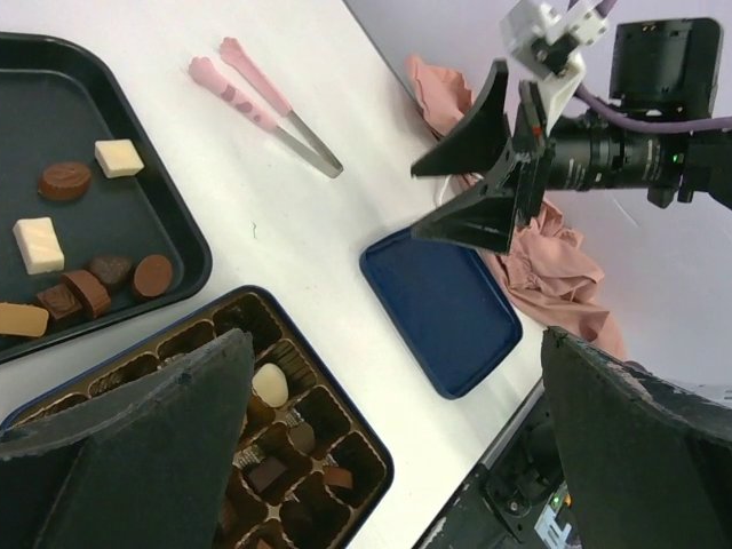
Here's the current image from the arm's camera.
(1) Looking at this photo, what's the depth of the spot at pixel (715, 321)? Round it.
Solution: 65 centimetres
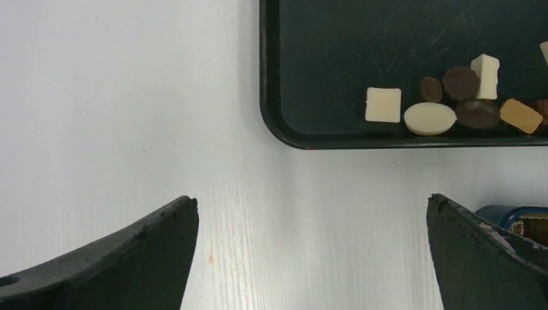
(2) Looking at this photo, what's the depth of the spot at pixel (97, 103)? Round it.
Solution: 35 centimetres
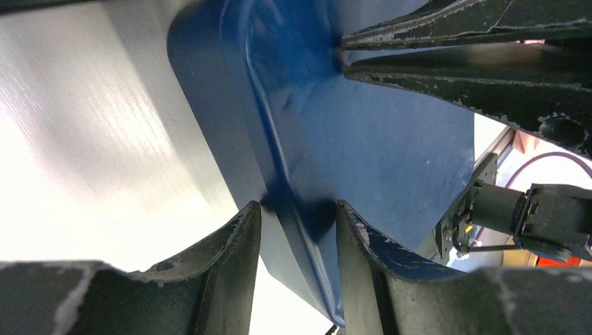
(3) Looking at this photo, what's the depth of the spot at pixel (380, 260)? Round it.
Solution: 8 centimetres
